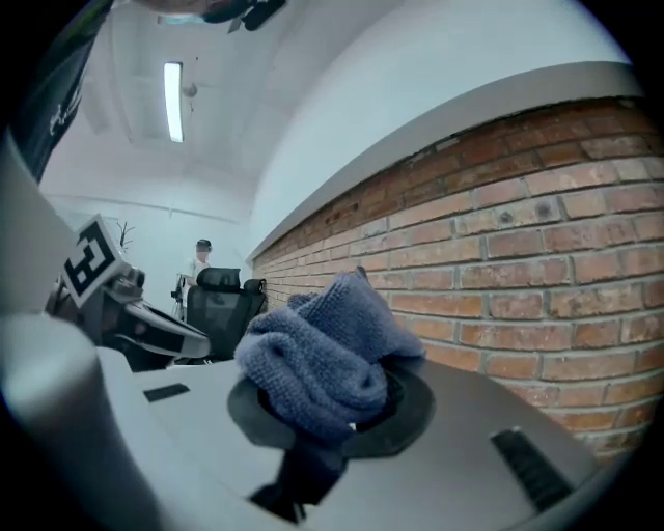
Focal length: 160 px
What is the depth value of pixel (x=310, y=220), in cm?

Estimated at 90.4 centimeters.

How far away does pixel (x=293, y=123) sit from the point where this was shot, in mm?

Depth: 1275 millimeters.

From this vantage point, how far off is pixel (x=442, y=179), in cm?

33.3 centimeters or so.

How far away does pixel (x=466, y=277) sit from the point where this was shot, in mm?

Looks like 279 millimeters.

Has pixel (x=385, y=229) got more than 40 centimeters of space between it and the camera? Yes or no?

yes

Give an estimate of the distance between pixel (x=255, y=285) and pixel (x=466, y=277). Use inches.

Somewhere around 66.5 inches.

